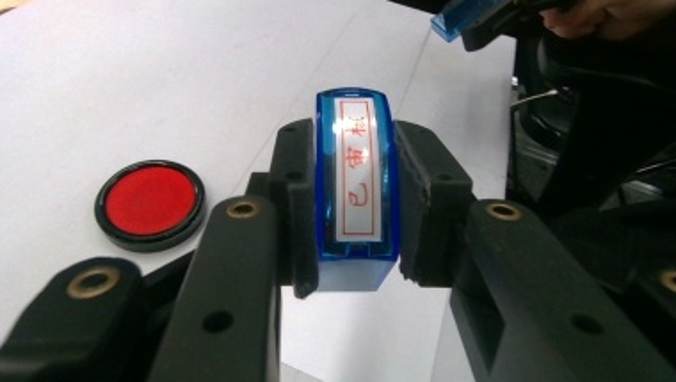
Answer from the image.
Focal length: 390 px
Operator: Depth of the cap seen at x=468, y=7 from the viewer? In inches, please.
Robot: 11.3
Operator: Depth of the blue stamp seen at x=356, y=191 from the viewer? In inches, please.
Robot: 3.8
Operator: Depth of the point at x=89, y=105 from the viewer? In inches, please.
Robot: 12.2
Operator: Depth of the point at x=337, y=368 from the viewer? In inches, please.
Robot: 8.6
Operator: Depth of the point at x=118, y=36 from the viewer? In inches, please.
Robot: 14.5
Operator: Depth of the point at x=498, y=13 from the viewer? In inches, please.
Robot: 10.8
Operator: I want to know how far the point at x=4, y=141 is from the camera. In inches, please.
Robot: 10.8
